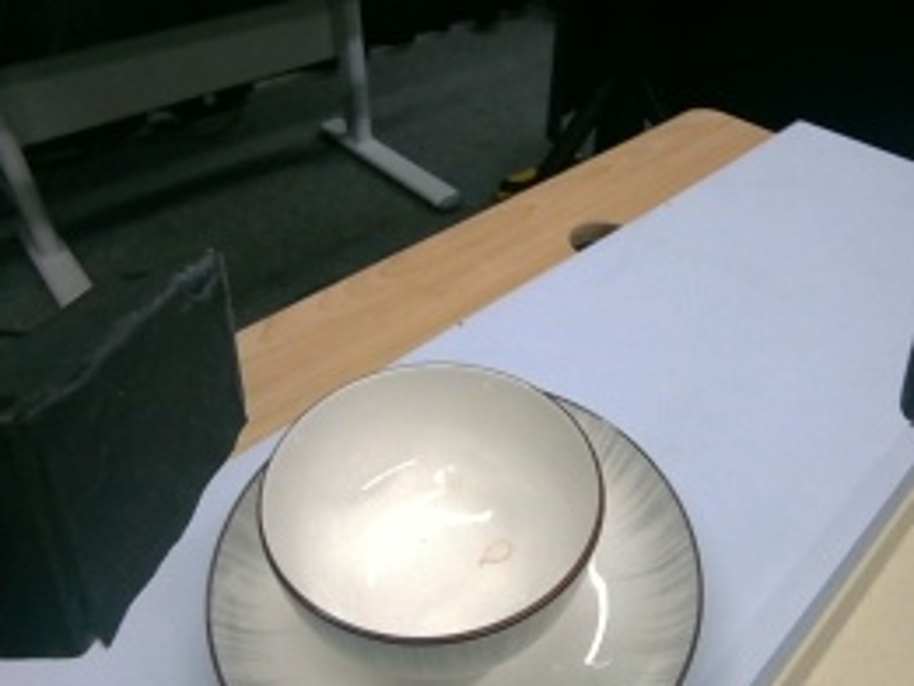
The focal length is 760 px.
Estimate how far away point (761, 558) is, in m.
0.325
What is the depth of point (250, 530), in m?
0.295
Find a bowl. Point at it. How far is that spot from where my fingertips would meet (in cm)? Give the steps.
Where the fingertips would meet: pixel (559, 279), depth ≈ 10.8 cm
Bowl: pixel (449, 446), depth ≈ 30.7 cm
Ahead = object depth − fingertip depth = 30.7 − 10.8 = 19.9 cm
Right of the fingertips ≈ -3.5 cm
Down from the fingertips ≈ 5.9 cm
Distance = √(ahead² + right² + down²) = √(19.9² + (-3.5)² + 5.9²) = 21.0 cm
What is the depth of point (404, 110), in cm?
217.1
